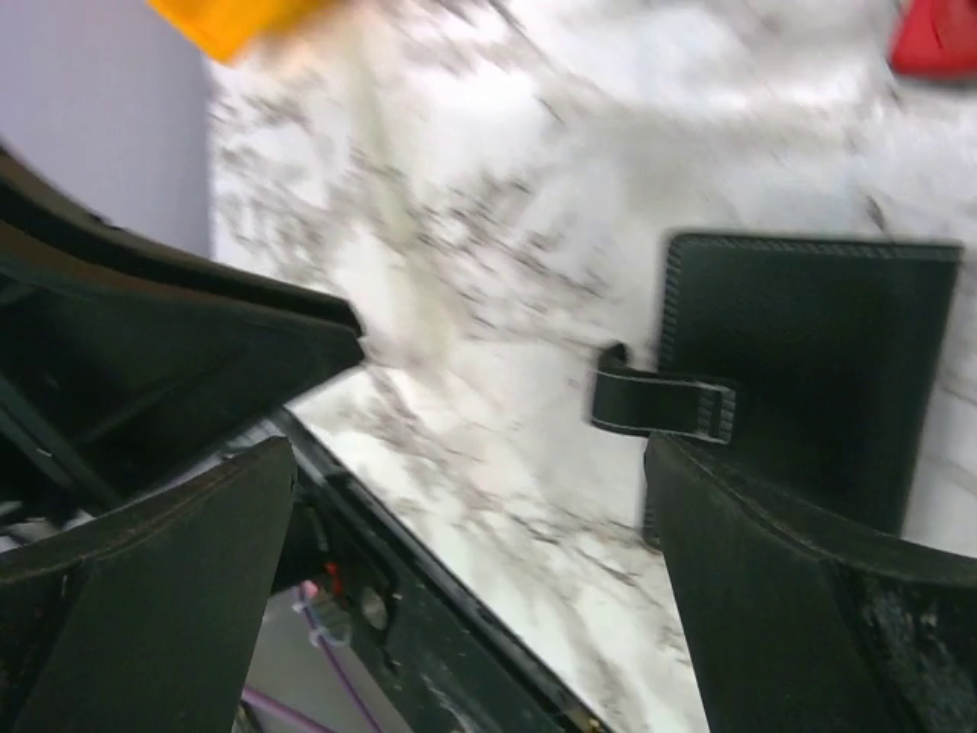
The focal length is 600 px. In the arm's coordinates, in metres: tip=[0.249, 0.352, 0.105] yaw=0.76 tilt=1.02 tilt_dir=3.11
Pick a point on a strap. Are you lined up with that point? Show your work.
Strap: pixel (635, 403)
Where the gripper would land if lowered vertically: (610, 405)
Gap right in the image ≈ 0.008 m
Gap up in the image ≈ 0.001 m
Image right, in the arm's axes = (cos(yaw), sin(yaw)) = (cos(0.76), sin(0.76)) = (0.725, 0.689)
Image up, in the arm's axes = (-sin(yaw), cos(yaw)) = (-0.689, 0.725)
Move = gap right × image right + gap up × image up = 0.008 × (0.725, 0.689) + 0.001 × (-0.689, 0.725) = (0.005, 0.006) m
New position = tip + move = (0.249, 0.352) + (0.005, 0.006) = (0.254, 0.358) m
Length of the move = √(0.005² + 0.006²) = 0.008 m
Lined up (within 0.02 m)? 0.008 < 0.02, so yes
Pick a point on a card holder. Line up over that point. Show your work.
Card holder: pixel (799, 358)
Where the gripper would land if lowered vertically: (610, 405)
Gap right in the image ≈ 0.047 m
Gap up in the image ≈ 0.019 m
Image right, in the arm's axes = (cos(yaw), sin(yaw)) = (cos(0.76), sin(0.76)) = (0.725, 0.689)
Image up, in the arm's axes = (-sin(yaw), cos(yaw)) = (-0.689, 0.725)
Move = gap right × image right + gap up × image up = 0.047 × (0.725, 0.689) + 0.019 × (-0.689, 0.725) = (0.021, 0.046) m
New position = tip + move = (0.249, 0.352) + (0.021, 0.046) = (0.270, 0.398) m
Length of the move = √(0.021² + 0.046²) = 0.051 m
Lined up before moving (within 0.02 m)? 0.051 ≥ 0.02, so no
